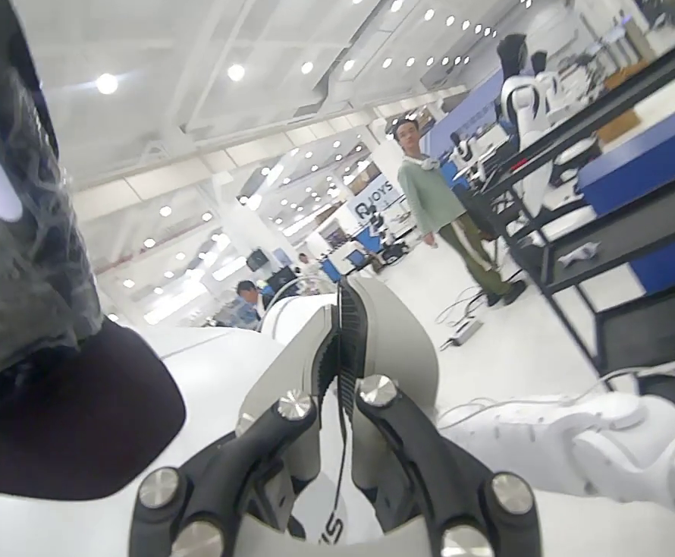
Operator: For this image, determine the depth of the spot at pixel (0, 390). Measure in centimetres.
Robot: 17.1 centimetres.
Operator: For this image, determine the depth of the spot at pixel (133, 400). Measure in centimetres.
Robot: 21.9 centimetres.
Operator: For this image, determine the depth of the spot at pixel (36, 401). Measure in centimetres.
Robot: 18.9 centimetres.
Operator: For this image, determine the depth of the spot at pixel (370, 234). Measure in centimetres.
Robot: 606.2 centimetres.
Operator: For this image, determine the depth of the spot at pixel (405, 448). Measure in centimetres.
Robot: 7.3 centimetres.
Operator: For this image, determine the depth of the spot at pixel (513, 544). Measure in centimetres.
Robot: 5.9 centimetres.
